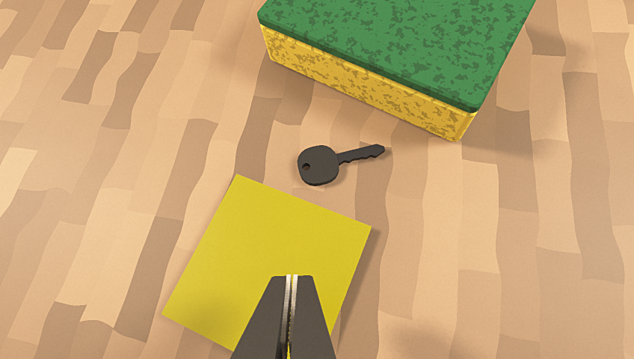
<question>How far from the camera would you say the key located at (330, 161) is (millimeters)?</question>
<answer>166 mm</answer>
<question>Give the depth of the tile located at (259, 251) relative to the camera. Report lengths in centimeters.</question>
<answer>15.3 cm</answer>
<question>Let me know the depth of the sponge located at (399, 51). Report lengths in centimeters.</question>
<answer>15.0 cm</answer>
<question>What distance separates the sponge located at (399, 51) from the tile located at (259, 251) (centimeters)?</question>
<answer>10.6 cm</answer>
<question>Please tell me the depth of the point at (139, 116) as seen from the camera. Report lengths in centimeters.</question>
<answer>18.9 cm</answer>
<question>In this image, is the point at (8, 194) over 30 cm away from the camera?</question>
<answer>no</answer>
